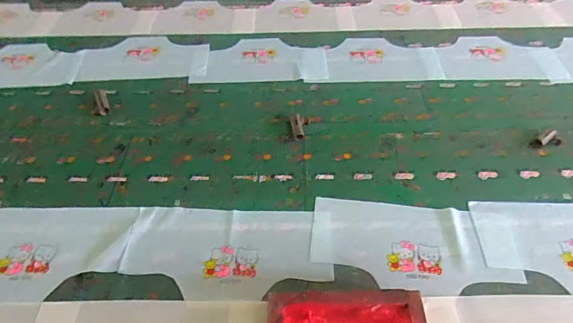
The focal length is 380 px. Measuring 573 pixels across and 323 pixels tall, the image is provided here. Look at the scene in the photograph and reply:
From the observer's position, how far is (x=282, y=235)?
635 millimetres

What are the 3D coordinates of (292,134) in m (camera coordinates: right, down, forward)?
(0.012, -0.055, 0.778)

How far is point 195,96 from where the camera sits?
88.2 cm

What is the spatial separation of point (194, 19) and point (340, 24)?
16.35 inches

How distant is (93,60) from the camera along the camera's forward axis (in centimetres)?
96.7

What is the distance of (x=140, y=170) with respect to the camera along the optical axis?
0.737 metres

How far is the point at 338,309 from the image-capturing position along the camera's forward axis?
20.91 inches

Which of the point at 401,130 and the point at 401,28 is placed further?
the point at 401,28

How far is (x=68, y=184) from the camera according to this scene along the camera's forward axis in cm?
73.2

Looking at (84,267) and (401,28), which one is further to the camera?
(401,28)

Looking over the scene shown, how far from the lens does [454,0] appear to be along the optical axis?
3.725 feet

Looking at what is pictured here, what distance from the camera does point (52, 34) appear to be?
105.5 centimetres

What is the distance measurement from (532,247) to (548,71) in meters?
0.510

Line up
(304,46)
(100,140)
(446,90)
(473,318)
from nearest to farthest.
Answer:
1. (473,318)
2. (100,140)
3. (446,90)
4. (304,46)

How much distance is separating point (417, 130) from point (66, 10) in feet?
3.519

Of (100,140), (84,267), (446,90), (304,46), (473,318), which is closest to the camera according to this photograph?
(473,318)

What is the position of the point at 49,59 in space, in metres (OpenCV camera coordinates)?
(-0.618, -0.266, 1.000)

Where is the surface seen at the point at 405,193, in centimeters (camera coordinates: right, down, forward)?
(21.4, 5.8, 68.9)

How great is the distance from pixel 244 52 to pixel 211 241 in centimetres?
53.9

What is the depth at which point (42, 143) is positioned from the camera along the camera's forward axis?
2.579ft

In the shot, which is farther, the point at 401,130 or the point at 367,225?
the point at 401,130

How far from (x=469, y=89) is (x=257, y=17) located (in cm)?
60.5

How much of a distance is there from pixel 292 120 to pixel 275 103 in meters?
0.086
